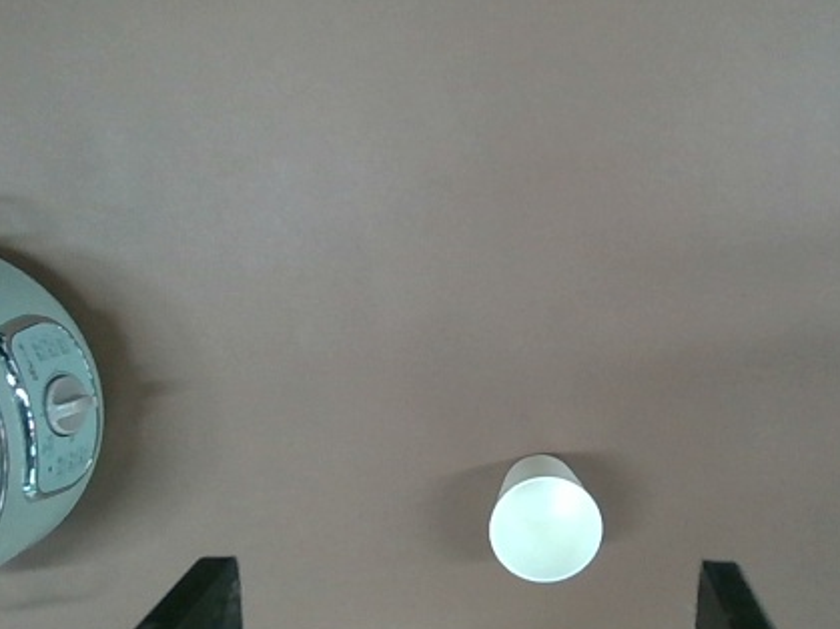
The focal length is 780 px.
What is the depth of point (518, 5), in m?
0.574
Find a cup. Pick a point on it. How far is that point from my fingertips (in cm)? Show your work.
Where the fingertips would meet: at (468, 602), depth ≈ 16.4 cm
Cup: at (548, 519), depth ≈ 52.0 cm
Ahead = object depth − fingertip depth = 52.0 − 16.4 = 35.6 cm
Right of the fingertips ≈ 3.1 cm
Down from the fingertips ≈ 7.9 cm
Distance = √(ahead² + right² + down²) = √(35.6² + 3.1² + 7.9²) = 36.6 cm
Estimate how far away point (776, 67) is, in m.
0.583
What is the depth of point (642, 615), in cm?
63.1
